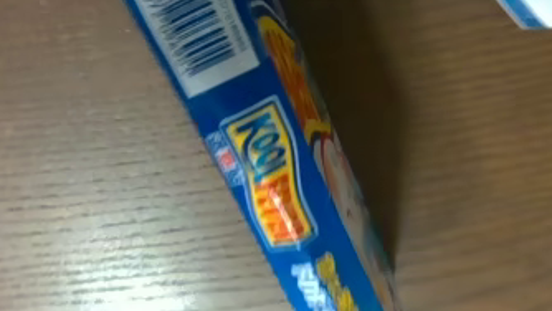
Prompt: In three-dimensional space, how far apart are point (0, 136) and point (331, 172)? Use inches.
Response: 6.0

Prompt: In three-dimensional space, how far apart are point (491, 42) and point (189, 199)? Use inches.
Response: 5.7

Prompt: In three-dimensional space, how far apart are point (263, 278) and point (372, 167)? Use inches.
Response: 2.8

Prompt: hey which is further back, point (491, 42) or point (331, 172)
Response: point (491, 42)

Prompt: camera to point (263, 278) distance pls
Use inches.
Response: 9.8

